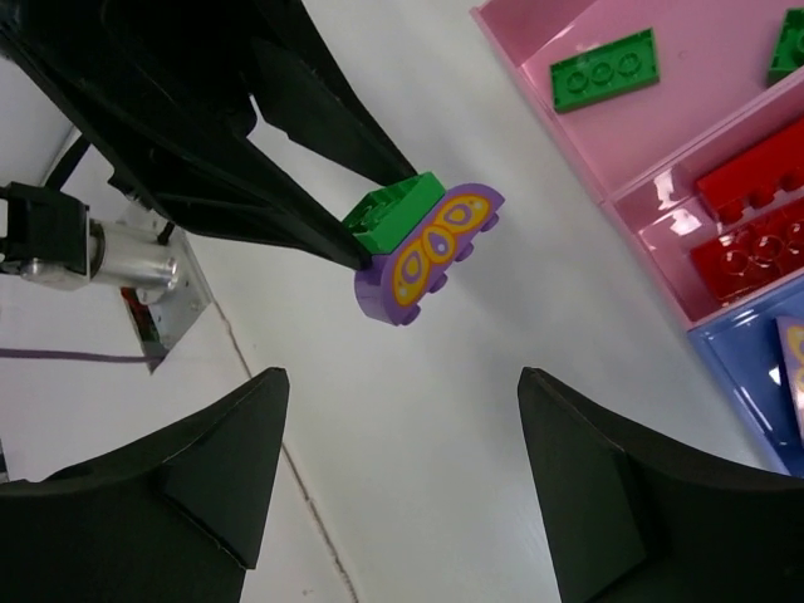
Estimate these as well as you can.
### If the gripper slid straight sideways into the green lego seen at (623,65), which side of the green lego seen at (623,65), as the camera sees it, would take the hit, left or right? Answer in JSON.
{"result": "left"}

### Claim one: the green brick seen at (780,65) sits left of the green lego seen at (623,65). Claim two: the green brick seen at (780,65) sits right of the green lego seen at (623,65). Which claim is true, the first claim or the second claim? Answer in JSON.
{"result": "the second claim"}

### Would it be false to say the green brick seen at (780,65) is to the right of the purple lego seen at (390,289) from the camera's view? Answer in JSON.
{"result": "no"}

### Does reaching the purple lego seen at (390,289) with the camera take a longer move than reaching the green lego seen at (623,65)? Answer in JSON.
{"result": "no"}

